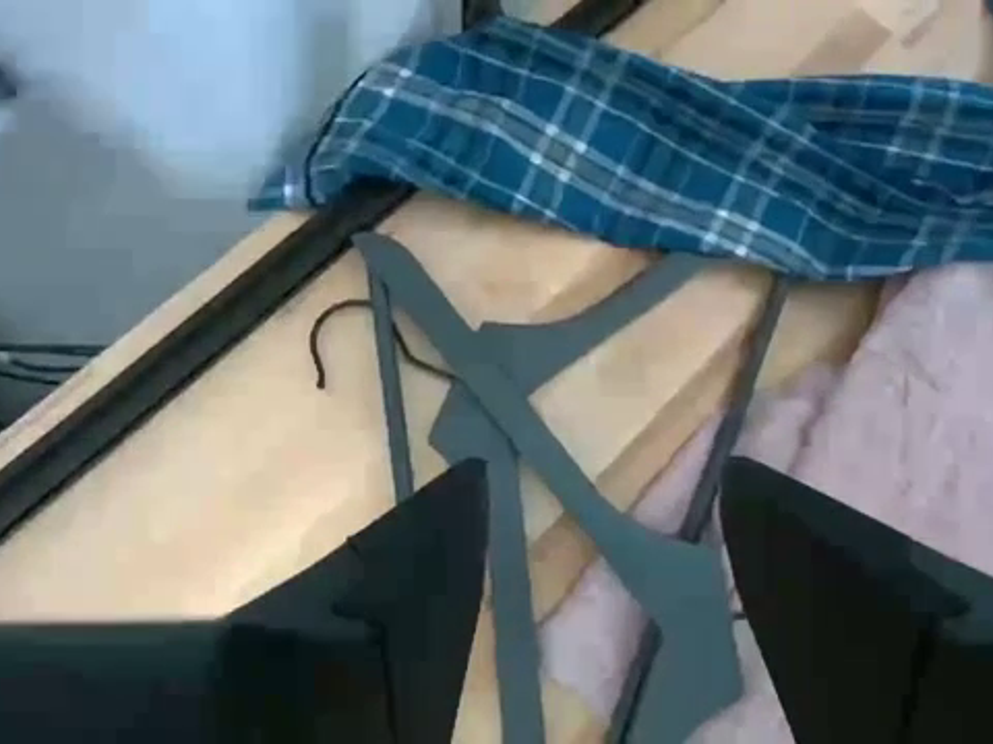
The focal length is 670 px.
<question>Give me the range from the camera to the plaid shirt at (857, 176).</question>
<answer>Roughly 0.383 metres.</answer>
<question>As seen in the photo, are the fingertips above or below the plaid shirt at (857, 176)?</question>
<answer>Below.</answer>
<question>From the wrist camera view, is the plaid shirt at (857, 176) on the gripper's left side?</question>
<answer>Nope.</answer>
